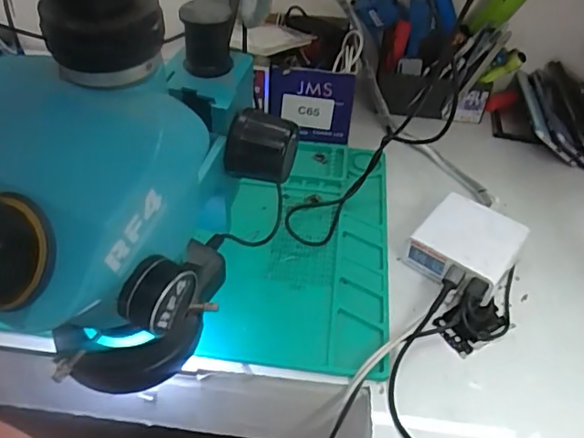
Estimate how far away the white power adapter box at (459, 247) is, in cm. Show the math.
Edge pixels: (422, 222), (513, 267)
Physical size ~ 9.7 cm
Size in pixels = sqrt((513 - 422)**2 + (267 - 222)**2) = 102 px
Focal length ~ 540 px
Depth = focal length * physical size / size in pixels = 540 * 9.7 / 102 = 51.4 cm
